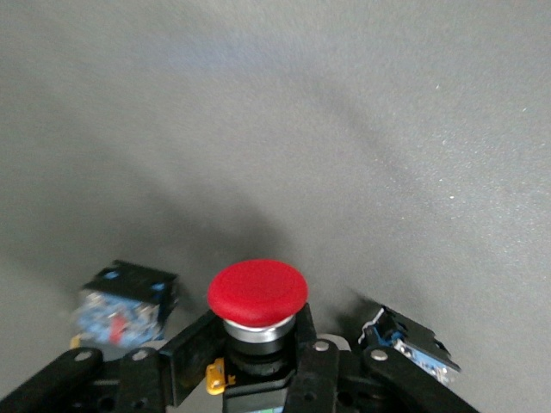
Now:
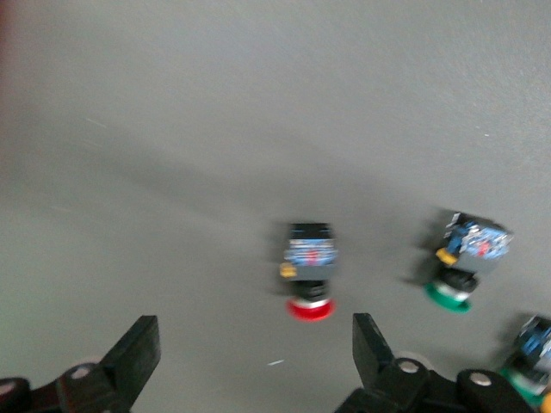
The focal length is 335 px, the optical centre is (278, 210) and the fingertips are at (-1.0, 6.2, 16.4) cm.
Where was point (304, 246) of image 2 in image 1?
[110, 307]
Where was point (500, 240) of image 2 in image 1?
[437, 375]
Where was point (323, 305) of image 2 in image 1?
out of view
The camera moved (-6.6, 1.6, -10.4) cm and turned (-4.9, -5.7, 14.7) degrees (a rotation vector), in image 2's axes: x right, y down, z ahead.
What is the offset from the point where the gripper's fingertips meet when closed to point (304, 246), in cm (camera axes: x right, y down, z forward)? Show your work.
In image 1: (110, 307)
Lens distortion: small
Corrected for the turn = (110, 307) rotated by (4.9, 5.7, -14.7) degrees = (177, 306)
Parallax in x = 177 - 304 = -127 px
Pixels from centre = 177 - 278 = -101 px
Depth = (focal length * move right - pixels from centre * move ahead) / parallax = (335 * (-6.6) - (-101) * (-10.4)) / (-127) = (-2211 - 1050.4) / (-127) = -3261.4 / (-127) = 25.7 cm
Right of the camera = (x - centre x) * depth / focal length = (304 - 278) * 25.7 / 335 = 2.0 cm
Down from the camera = (y - centre y) * depth / focal length = (246 - 210) * 25.7 / 335 = 2.8 cm
Offset = (right, down, depth) - fingertips = (2.0, 2.8, 25.7) - (-1.0, 6.2, 16.4) = (3.0, -3.4, 9.3) cm
Would the fingertips close on that exact spot? no
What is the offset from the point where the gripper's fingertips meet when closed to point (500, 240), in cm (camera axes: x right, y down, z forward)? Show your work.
In image 1: (437, 375)
Lens distortion: small
Corrected for the turn = (437, 375) rotated by (4.9, 5.7, -14.7) degrees = (508, 299)
Parallax in y = 299 - 240 = 59 px
Pixels from centre = 299 - 210 = 89 px
Depth = (focal length * move down - pixels from centre * move ahead) / parallax = (335 * 1.6 - 89 * (-10.4)) / 59 = (536 - (-925.6)) / 59 = 1461.6 / 59 = 24.8 cm
Right of the camera ~ 16.7 cm
Down from the camera ~ 2.3 cm
Offset = (right, down, depth) - fingertips = (16.7, 2.3, 24.8) - (-1.0, 6.2, 16.4) = (17.7, -3.9, 8.4) cm
Would the fingertips close on that exact spot? no
